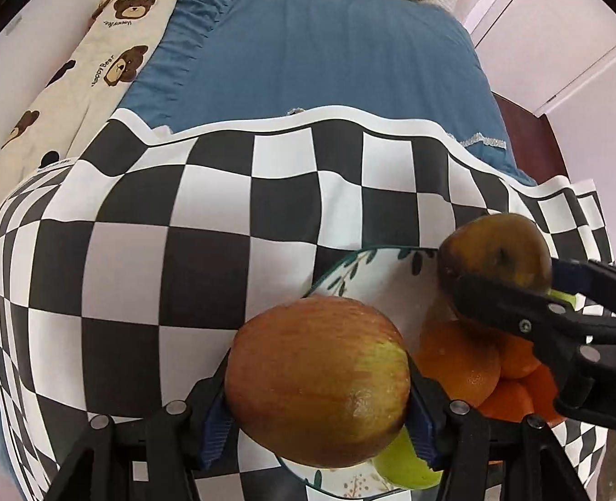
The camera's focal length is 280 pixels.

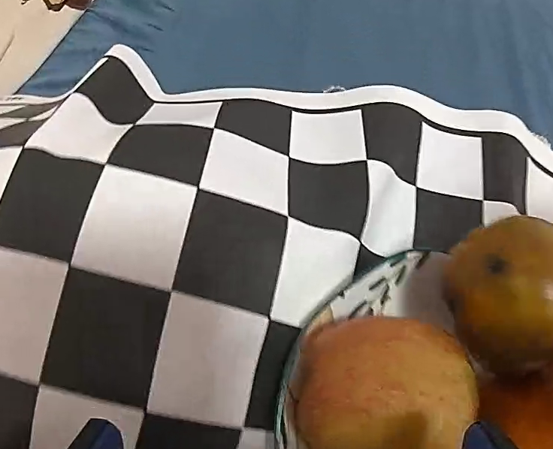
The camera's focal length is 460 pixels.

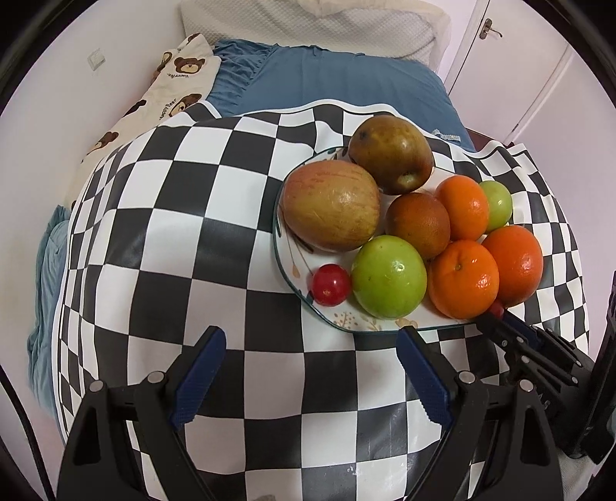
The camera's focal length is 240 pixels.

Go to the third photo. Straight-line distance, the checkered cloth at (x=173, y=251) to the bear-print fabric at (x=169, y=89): 1.023 metres.
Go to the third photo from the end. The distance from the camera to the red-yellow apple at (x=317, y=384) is 0.066 metres.
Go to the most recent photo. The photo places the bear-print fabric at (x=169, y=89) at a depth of 0.664 metres.
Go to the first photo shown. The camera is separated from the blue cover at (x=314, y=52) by 0.631 metres.
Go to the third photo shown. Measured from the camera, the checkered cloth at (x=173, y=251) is 0.137 metres away.
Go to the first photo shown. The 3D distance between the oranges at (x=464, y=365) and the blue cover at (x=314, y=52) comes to 0.800 metres.
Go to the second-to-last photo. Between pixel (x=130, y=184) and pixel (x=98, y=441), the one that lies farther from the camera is pixel (x=130, y=184).
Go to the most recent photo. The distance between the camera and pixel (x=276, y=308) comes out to 0.157 metres.
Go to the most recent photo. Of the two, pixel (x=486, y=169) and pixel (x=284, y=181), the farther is pixel (x=486, y=169).
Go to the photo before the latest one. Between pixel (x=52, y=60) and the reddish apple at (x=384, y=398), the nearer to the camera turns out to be the reddish apple at (x=384, y=398).
